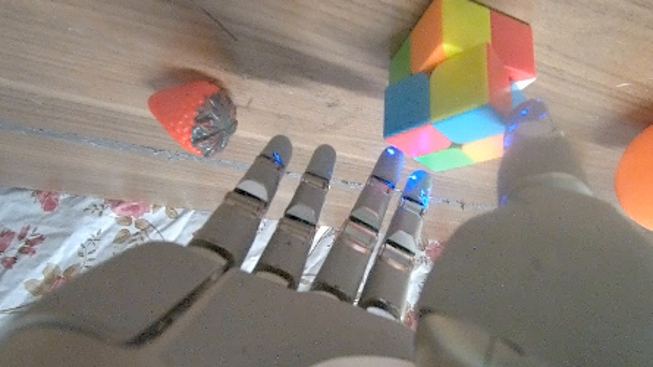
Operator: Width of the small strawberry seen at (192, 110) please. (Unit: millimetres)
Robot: 41
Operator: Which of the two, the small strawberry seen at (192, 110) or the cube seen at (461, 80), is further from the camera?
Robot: small strawberry
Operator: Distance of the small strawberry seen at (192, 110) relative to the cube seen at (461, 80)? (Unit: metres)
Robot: 0.143
